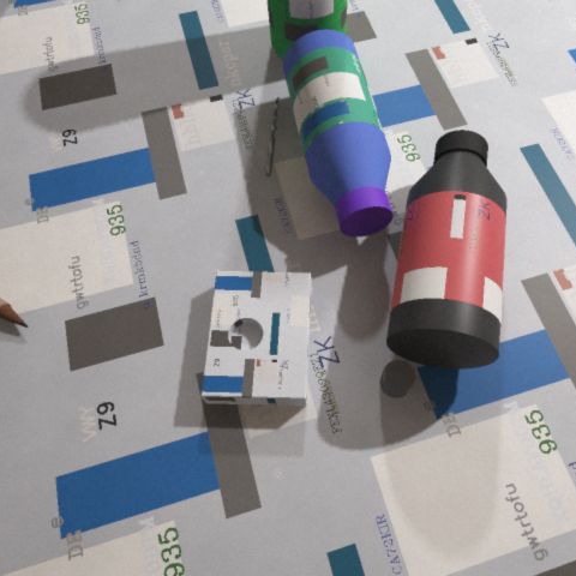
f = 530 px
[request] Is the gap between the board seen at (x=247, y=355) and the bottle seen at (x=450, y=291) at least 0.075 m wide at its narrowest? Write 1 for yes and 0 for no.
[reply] 0
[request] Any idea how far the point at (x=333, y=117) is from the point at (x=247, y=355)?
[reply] about 0.138 m
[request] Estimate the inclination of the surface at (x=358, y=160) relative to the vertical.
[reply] about 65 deg
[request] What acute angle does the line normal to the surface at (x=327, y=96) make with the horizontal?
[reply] about 73 deg
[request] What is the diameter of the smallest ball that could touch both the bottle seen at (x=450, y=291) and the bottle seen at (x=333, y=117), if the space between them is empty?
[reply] about 0.006 m
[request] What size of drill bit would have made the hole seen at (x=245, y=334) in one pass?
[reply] about 0.018 m
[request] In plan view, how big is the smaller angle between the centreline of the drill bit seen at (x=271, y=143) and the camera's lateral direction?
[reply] about 85 deg
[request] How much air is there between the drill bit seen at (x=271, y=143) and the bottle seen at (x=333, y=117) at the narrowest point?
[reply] about 0.012 m
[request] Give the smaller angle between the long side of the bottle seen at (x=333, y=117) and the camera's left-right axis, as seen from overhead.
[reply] about 80 deg
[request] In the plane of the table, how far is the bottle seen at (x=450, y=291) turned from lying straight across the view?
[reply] about 78 deg
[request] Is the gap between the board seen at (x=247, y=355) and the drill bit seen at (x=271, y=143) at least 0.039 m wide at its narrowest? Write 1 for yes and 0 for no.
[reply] 1
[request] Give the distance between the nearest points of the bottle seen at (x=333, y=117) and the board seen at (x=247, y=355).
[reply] about 0.029 m
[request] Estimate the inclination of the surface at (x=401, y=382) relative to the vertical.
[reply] about 90 deg
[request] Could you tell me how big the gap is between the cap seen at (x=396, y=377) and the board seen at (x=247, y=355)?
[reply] about 0.038 m
